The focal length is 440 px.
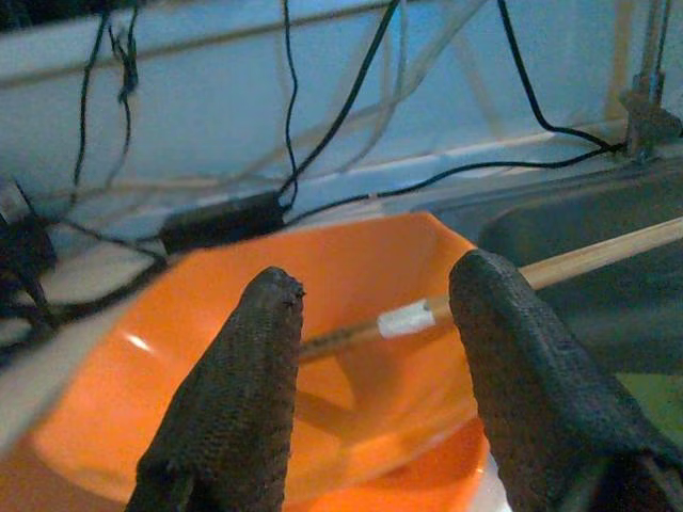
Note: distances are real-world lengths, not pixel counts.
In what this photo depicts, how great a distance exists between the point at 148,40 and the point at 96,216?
0.698 ft

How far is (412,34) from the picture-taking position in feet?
1.425

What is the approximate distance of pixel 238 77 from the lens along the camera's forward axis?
447 millimetres

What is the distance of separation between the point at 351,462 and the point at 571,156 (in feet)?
1.611

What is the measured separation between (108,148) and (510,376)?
52.2 cm

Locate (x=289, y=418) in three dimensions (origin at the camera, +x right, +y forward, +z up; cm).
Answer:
(-1.0, 7.9, -3.0)

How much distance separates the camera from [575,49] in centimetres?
45.5

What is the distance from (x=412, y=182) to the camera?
0.509 metres

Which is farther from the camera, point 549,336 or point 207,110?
point 207,110

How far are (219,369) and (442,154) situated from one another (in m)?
0.481

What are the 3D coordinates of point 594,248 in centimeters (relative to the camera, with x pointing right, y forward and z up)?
(9.7, 16.5, 0.5)

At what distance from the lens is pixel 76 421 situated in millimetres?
171

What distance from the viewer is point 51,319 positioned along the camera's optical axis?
36.0 cm

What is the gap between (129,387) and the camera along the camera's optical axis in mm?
207

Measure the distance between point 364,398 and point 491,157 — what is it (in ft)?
1.277

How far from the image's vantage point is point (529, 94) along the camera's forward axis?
0.412 meters

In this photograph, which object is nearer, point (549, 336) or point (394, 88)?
point (549, 336)

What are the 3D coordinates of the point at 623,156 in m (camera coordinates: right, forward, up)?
(0.315, 0.477, 0.117)

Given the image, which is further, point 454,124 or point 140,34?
point 454,124

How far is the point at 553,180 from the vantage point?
18.28 inches

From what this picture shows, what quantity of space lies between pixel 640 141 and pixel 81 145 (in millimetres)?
607
